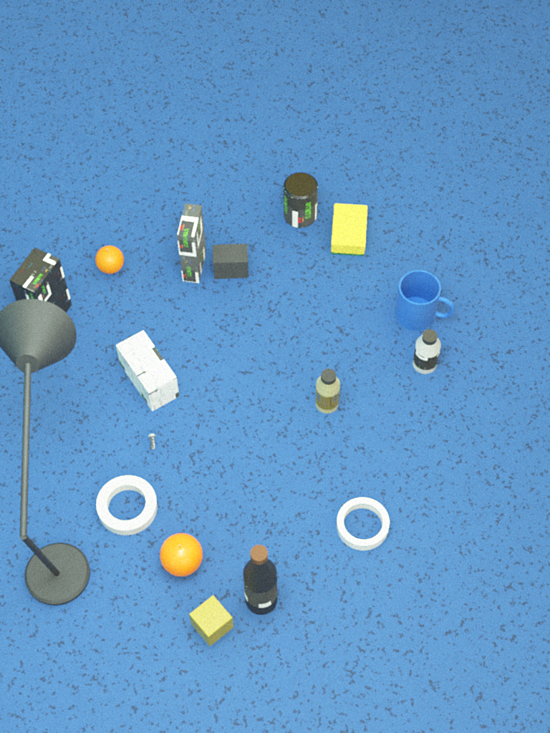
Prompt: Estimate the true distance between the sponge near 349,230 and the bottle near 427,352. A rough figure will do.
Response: 0.4m

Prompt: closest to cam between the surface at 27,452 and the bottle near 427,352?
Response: the surface at 27,452

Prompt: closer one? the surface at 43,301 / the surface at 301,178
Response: the surface at 43,301

